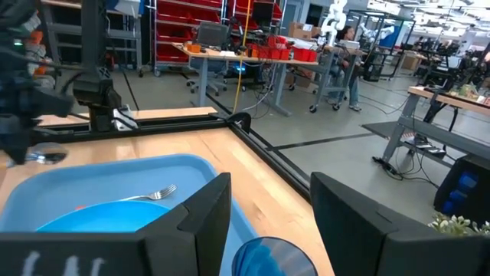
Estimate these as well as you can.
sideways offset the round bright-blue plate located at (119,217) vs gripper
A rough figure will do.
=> 22 cm left
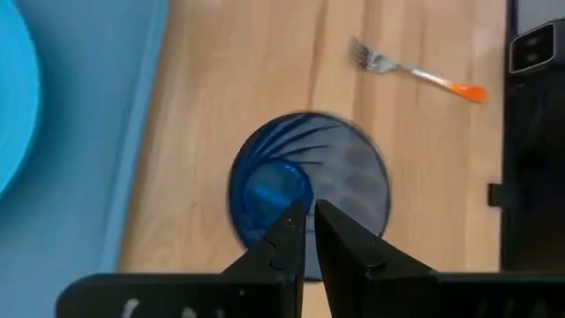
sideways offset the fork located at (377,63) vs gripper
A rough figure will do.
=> 8 cm right
